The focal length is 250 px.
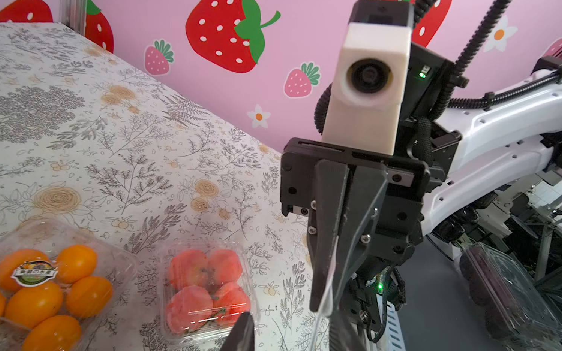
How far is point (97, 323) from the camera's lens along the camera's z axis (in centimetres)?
23.5

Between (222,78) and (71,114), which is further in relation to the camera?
(222,78)

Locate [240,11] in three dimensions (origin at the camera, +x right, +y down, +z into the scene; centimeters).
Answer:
(-8.5, -33.5, 55.5)

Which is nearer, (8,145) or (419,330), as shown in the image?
(8,145)

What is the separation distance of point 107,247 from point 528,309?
2.270 ft

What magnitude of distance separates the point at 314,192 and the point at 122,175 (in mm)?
333

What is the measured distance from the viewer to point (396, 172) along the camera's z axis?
0.473 feet

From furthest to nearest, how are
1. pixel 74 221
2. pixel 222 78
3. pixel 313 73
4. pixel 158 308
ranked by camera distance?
1. pixel 222 78
2. pixel 313 73
3. pixel 74 221
4. pixel 158 308

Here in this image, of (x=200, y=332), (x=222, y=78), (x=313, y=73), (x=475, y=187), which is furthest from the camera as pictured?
(x=222, y=78)

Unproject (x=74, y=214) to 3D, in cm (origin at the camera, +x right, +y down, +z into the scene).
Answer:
(-23.2, 4.1, 30.0)

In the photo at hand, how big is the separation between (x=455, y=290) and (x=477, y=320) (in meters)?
0.061

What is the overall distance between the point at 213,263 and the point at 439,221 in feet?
0.991

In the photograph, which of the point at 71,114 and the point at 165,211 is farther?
the point at 71,114

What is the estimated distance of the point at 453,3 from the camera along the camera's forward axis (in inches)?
18.28

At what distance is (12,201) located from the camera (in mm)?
280

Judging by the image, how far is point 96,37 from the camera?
655 millimetres

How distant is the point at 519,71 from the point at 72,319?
77.7 cm

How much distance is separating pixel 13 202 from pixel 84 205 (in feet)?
0.188

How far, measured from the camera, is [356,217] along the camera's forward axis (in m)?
0.119

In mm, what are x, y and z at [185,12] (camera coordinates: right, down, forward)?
(-213, -344, 581)

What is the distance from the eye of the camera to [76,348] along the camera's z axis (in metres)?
0.218

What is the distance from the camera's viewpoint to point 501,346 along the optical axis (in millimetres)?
464

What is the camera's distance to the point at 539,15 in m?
0.445
